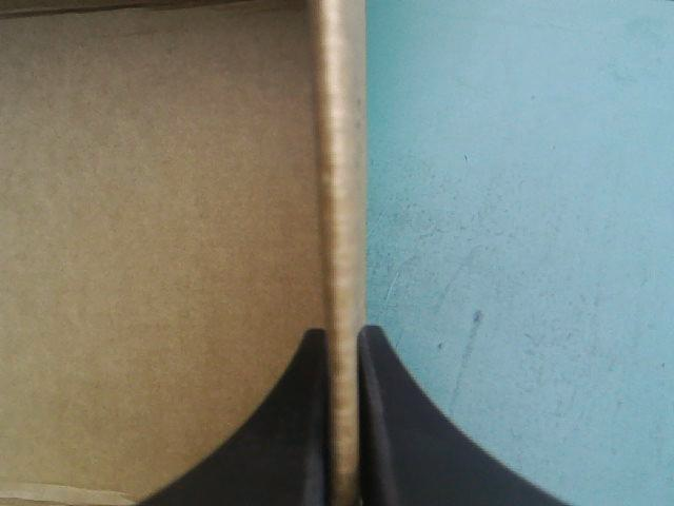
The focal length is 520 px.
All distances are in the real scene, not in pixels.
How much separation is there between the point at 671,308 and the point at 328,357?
39.2 centimetres

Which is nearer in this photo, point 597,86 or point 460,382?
point 460,382

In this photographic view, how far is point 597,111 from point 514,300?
7.82 inches

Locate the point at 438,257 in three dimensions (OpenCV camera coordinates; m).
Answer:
(0.087, 0.025, 0.438)

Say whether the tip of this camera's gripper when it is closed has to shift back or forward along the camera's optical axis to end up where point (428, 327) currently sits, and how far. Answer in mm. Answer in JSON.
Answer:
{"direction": "forward", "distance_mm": 293}

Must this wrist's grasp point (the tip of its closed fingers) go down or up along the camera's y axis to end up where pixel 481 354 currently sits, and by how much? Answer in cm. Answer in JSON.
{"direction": "down", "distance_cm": 6.5}

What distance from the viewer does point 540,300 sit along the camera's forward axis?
0.412 meters

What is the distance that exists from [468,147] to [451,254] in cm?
10.7

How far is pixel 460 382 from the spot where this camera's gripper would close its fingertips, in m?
0.300

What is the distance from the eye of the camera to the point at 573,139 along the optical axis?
0.467m

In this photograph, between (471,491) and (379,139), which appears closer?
(471,491)

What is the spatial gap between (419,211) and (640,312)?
0.610 ft

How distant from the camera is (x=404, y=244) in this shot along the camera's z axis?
1.468 feet

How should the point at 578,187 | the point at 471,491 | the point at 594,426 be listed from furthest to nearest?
the point at 578,187, the point at 594,426, the point at 471,491

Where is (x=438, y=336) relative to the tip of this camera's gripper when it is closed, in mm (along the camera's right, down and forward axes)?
(80, 54, 289)

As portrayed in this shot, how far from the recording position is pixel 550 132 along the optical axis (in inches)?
18.61

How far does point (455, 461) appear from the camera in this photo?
6.9cm

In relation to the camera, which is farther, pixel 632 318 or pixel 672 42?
pixel 672 42

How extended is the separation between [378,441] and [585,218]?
1.355 feet

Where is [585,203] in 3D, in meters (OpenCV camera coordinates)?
(0.209, -0.020, 0.440)

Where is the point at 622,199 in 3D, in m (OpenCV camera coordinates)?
(0.239, -0.024, 0.437)

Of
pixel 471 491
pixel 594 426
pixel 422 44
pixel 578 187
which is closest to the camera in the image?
pixel 471 491

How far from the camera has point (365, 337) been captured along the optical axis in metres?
0.111

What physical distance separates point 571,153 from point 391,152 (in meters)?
0.158

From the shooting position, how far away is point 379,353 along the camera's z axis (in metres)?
0.104

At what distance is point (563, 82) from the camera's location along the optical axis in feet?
1.615

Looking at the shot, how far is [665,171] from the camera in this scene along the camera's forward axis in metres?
0.443
